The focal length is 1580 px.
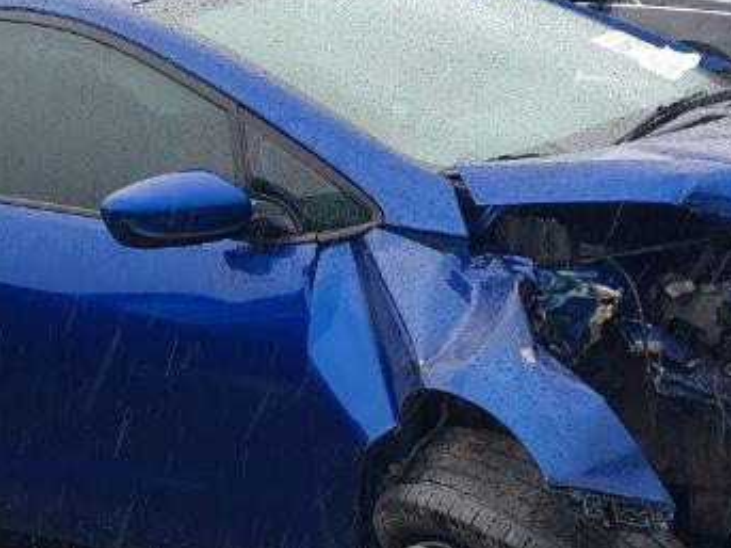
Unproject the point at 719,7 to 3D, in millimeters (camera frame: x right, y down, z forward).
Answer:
(1991, -1500, 8952)

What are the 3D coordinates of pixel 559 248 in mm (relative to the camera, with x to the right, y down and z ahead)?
(420, -55, 3441)

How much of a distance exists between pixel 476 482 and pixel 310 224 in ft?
2.32

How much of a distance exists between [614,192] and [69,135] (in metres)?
1.45

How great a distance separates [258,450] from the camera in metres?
3.61

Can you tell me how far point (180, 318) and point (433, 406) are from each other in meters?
0.64

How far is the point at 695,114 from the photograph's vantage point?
4027mm

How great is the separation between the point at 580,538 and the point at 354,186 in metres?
0.92

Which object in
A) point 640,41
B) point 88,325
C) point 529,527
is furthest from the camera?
point 640,41

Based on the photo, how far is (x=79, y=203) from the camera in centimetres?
393

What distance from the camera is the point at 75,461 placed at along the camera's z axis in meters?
3.96

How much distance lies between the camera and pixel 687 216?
3403mm

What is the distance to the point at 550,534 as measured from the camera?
321 centimetres

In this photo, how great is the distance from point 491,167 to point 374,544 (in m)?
0.88

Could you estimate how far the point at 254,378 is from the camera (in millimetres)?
3561

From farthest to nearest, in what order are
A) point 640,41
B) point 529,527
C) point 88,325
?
1. point 640,41
2. point 88,325
3. point 529,527

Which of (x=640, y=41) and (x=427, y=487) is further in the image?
(x=640, y=41)

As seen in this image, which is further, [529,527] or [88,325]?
[88,325]

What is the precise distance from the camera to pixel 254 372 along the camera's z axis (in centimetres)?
356

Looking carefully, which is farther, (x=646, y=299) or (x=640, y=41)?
(x=640, y=41)

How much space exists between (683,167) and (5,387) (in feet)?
5.93

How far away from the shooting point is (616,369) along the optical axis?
11.6ft

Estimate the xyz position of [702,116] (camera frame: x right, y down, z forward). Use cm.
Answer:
(85, -40, 400)
